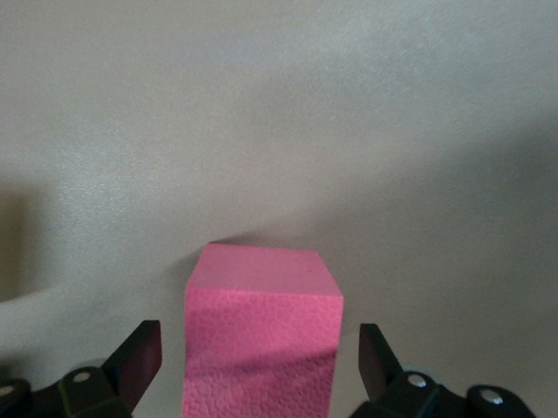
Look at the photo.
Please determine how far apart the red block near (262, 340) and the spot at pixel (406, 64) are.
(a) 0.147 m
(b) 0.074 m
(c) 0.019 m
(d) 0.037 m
a
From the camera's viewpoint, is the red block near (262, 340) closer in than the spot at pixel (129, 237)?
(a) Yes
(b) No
a
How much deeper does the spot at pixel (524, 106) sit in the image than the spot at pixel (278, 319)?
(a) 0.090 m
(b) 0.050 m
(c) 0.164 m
b
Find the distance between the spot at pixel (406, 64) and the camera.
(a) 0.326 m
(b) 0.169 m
b
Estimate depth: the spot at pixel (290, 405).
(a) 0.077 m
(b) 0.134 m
b
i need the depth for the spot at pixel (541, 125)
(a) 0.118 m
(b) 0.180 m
b
